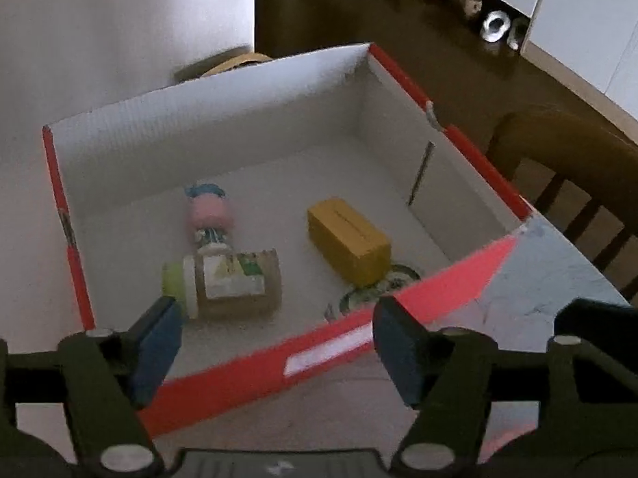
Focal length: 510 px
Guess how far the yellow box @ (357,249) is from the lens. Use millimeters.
Estimated at 361 mm.

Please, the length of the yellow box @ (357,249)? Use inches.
Maybe 3.1 in.

